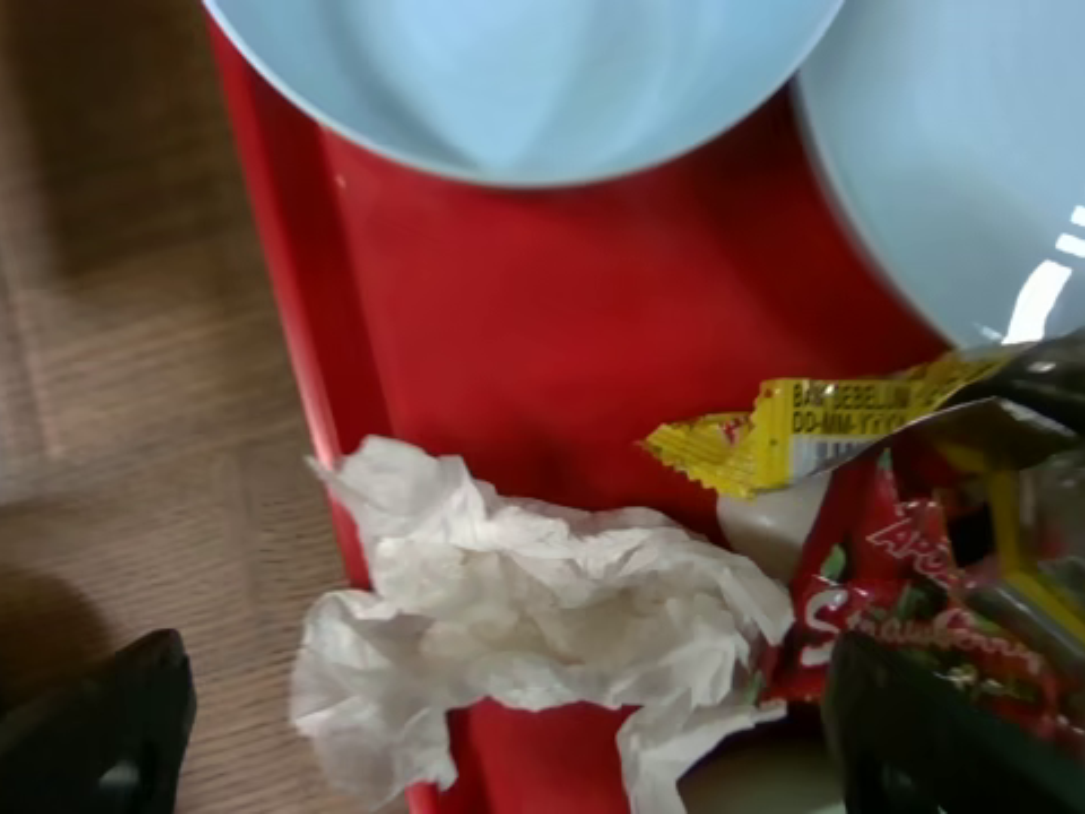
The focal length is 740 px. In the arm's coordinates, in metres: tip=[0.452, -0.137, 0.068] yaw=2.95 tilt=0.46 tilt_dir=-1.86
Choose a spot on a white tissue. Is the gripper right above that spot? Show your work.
White tissue: pixel (545, 607)
Spot straight below the gripper: (499, 594)
Gap right in the image ≈ 0.009 m
Gap up in the image ≈ -0.002 m
Image right, in the arm's axes = (cos(yaw), sin(yaw)) = (cos(2.95), sin(2.95)) = (-0.982, 0.190)
Image up, in the arm's axes = (-sin(yaw), cos(yaw)) = (-0.190, -0.982)
Move = gap right · image right + gap up · image up = 0.009 · (-0.982, 0.190) + (-0.002) · (-0.190, -0.982) = (-0.008, 0.004) m
Goal = tip + move = (0.452, -0.137) + (-0.008, 0.004) = (0.444, -0.133) m
Distance to move = √((-0.008)² + 0.004²) = 0.009 m
Lined up (within 0.02 m)? 0.009 < 0.02, so yes
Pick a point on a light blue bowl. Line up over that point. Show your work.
Light blue bowl: pixel (505, 91)
Spot straight below the gripper: (499, 594)
Gap right in the image ≈ 0.001 m
Gap up in the image ≈ 0.105 m
Image right, in the arm's axes = (cos(yaw), sin(yaw)) = (cos(2.95), sin(2.95)) = (-0.982, 0.190)
Image up, in the arm's axes = (-sin(yaw), cos(yaw)) = (-0.190, -0.982)
Move = gap right · image right + gap up · image up = 0.001 · (-0.982, 0.190) + 0.105 · (-0.190, -0.982) = (-0.021, -0.103) m
Goal = tip + move = (0.452, -0.137) + (-0.021, -0.103) = (0.431, -0.240) m
Distance to move = √((-0.021)² + (-0.103)²) = 0.105 m
Lined up to begin with (within 0.02 m)? 0.105 ≥ 0.02, so no
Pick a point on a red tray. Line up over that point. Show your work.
Red tray: pixel (521, 324)
Spot straight below the gripper: (499, 594)
Gap right in the image ≈ 0.005 m
Gap up in the image ≈ 0.053 m
Image right, in the arm's axes = (cos(yaw), sin(yaw)) = (cos(2.95), sin(2.95)) = (-0.982, 0.190)
Image up, in the arm's axes = (-sin(yaw), cos(yaw)) = (-0.190, -0.982)
Move = gap right · image right + gap up · image up = 0.005 · (-0.982, 0.190) + 0.053 · (-0.190, -0.982) = (-0.015, -0.051) m
Goal = tip + move = (0.452, -0.137) + (-0.015, -0.051) = (0.437, -0.188) m
Distance to move = √((-0.015)² + (-0.051)²) = 0.053 m
Lined up to begin with (within 0.02 m)? 0.053 ≥ 0.02, so no
